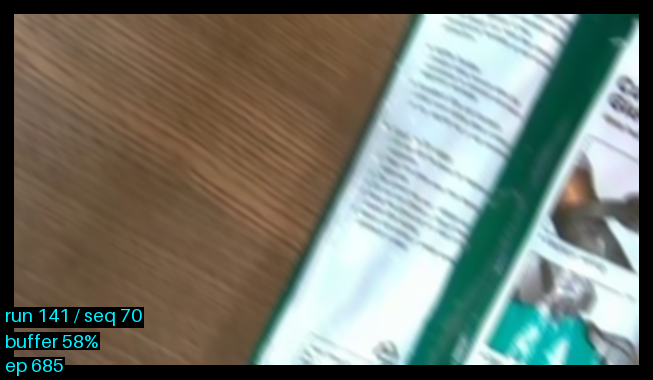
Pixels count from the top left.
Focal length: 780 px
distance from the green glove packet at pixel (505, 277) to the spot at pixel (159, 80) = 5.7 inches.
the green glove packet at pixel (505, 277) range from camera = 11.6 inches.
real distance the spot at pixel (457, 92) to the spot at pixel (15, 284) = 6.9 inches.
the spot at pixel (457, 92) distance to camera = 11.6 inches.
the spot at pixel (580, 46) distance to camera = 12.0 inches.
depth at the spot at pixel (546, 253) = 11.7 inches.
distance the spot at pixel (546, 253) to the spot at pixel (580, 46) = 3.0 inches.
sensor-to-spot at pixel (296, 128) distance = 11.6 inches.
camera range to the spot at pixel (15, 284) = 10.6 inches.
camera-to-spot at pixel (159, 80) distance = 11.3 inches.
